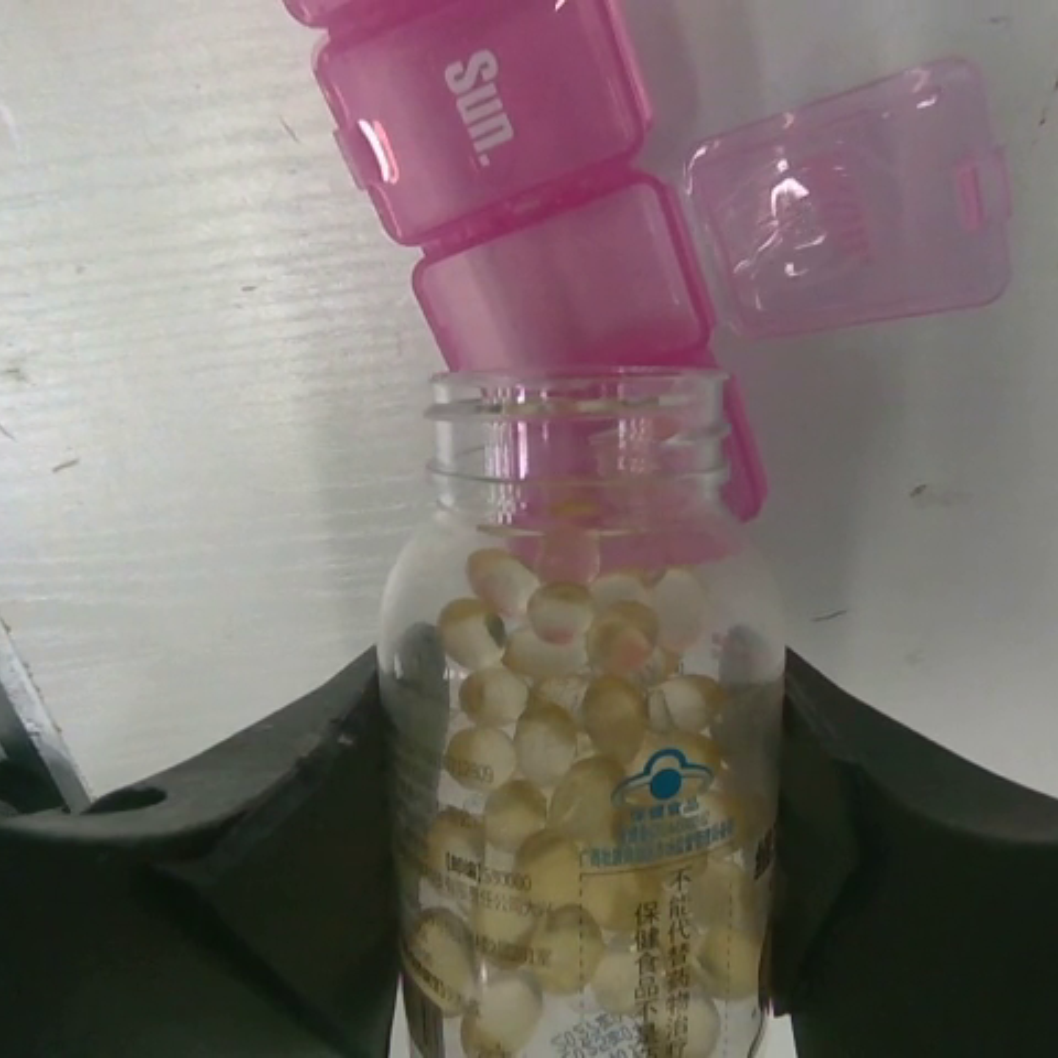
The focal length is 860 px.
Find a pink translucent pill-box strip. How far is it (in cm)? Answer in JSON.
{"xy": [490, 115], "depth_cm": 11.0}
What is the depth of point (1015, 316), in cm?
14.4
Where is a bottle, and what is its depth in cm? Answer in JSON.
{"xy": [583, 655], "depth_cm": 8.9}
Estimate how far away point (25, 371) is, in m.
0.150
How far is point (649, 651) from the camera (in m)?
0.090
